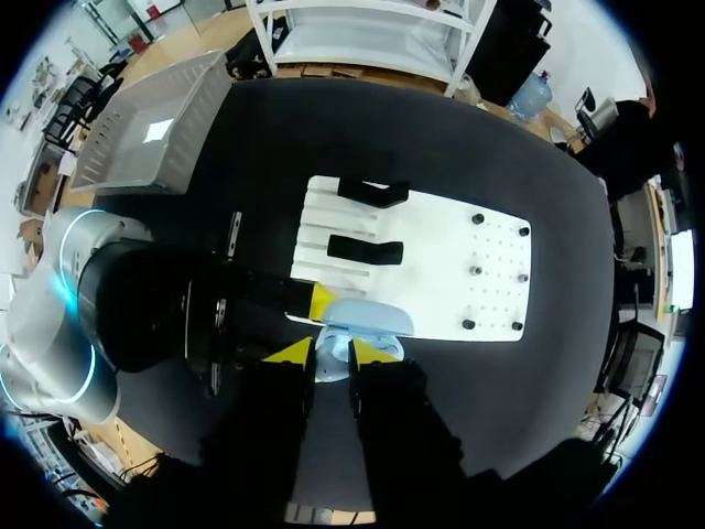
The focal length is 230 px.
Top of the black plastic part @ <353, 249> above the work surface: 1.7 inches
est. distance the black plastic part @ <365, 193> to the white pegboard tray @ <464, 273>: 5.5 inches
